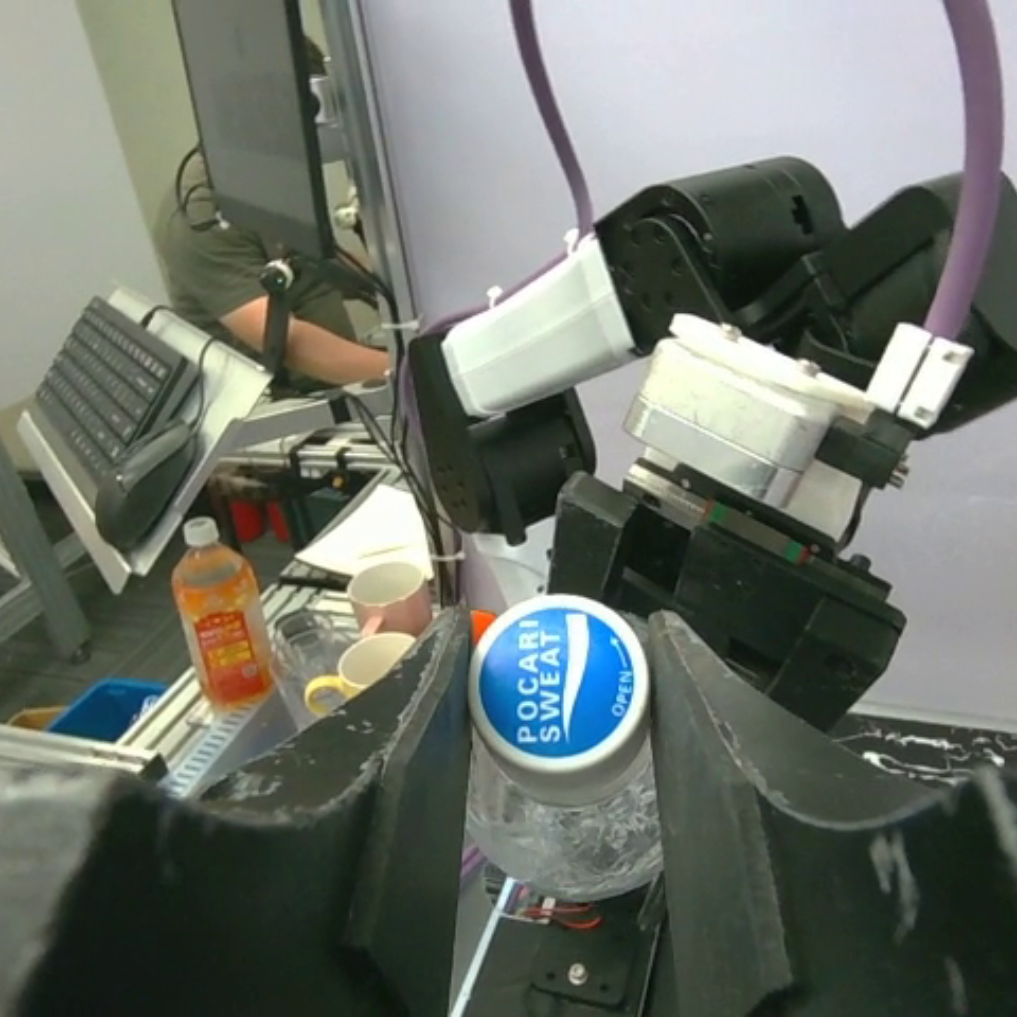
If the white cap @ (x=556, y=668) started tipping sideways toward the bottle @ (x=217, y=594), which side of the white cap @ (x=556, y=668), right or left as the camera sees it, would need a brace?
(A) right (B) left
(B) left

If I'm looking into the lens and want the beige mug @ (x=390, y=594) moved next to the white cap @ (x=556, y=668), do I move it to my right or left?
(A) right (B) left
(B) left

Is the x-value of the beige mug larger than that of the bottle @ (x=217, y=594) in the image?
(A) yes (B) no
(A) yes

